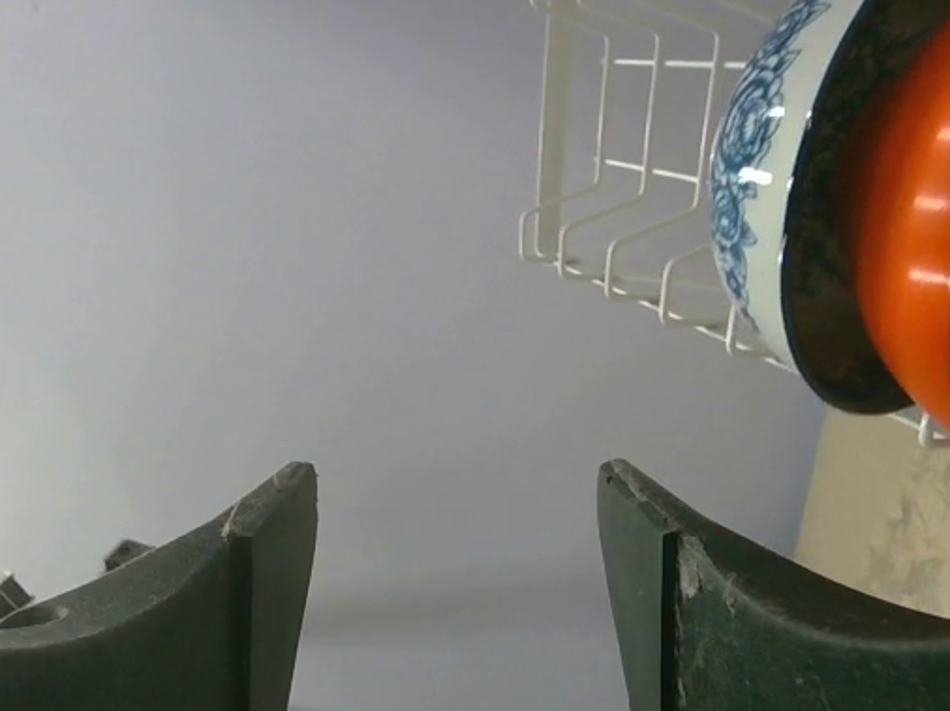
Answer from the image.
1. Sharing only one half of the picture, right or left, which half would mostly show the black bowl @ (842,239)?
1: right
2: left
1
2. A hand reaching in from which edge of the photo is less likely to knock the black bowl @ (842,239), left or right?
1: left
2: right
1
